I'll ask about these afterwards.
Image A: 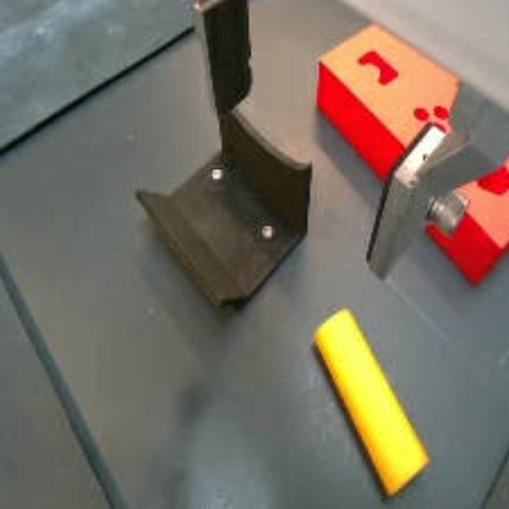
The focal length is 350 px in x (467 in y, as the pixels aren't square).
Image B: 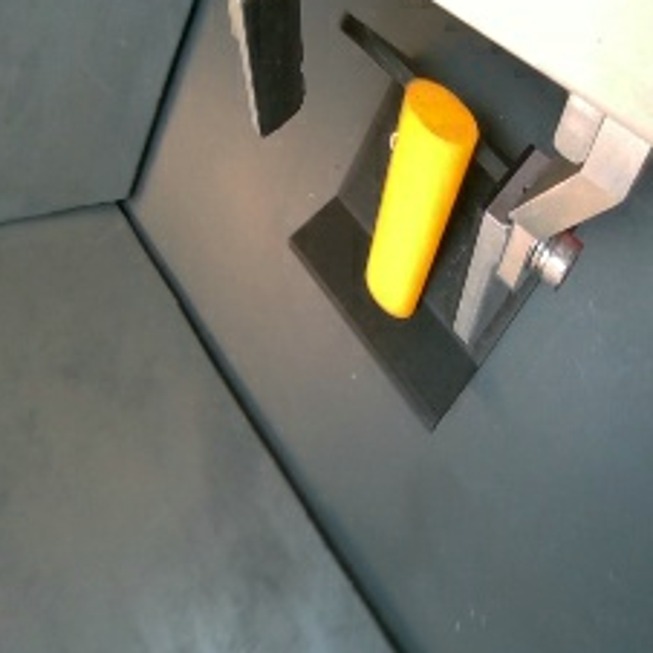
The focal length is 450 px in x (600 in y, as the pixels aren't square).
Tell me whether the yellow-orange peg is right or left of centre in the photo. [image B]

Right.

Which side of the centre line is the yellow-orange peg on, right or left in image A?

Right.

